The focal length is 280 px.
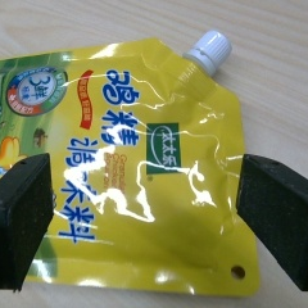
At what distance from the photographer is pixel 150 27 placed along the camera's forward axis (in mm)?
204

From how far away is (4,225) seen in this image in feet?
0.200

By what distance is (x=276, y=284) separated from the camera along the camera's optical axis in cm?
14.6

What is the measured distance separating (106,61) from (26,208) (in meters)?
0.127

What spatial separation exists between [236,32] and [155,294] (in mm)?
172

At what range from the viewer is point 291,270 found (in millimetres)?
79

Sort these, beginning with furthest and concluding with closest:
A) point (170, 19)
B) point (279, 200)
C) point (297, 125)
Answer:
1. point (170, 19)
2. point (297, 125)
3. point (279, 200)

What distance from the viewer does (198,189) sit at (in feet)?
0.499

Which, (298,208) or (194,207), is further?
(194,207)

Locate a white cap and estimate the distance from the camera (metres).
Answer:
(209,50), 0.165 metres

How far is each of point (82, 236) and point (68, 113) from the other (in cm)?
7.2

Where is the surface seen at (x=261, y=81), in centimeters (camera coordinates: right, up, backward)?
(6.6, 4.5, -18.3)

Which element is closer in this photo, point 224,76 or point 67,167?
point 67,167

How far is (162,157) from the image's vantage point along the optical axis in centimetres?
15.7

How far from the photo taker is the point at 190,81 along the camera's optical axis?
6.57 inches

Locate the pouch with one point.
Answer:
(117, 148)

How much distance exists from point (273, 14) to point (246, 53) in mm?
35

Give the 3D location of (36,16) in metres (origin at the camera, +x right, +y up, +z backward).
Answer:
(-0.096, 0.113, -0.217)

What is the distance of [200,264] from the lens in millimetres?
143
